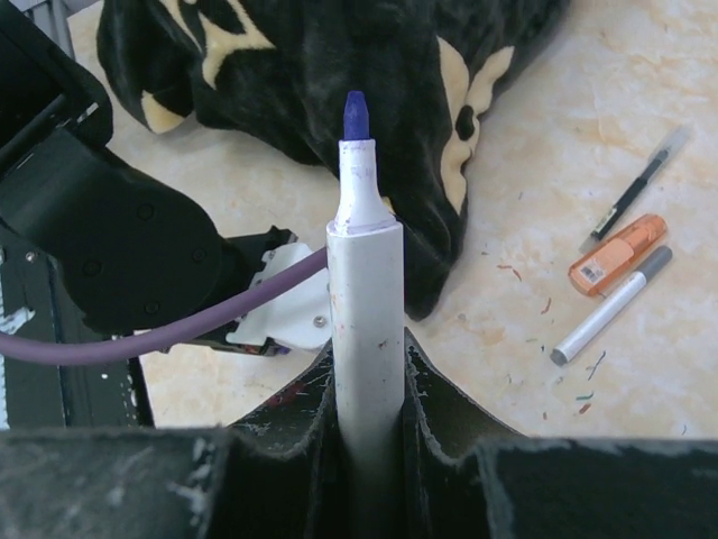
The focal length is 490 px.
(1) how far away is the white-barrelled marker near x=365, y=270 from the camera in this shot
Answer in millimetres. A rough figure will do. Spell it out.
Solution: Seventy-seven millimetres
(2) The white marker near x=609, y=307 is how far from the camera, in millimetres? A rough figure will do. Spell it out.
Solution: Three hundred forty-two millimetres
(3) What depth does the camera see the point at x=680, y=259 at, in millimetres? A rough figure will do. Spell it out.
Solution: Three hundred fifty millimetres
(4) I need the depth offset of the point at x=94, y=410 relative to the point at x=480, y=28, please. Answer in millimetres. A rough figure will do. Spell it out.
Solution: Sixty-seven millimetres
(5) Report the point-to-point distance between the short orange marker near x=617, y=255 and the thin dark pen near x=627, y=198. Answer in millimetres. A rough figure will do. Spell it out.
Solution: Fifty-six millimetres
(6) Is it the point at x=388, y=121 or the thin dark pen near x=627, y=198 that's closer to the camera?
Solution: The point at x=388, y=121
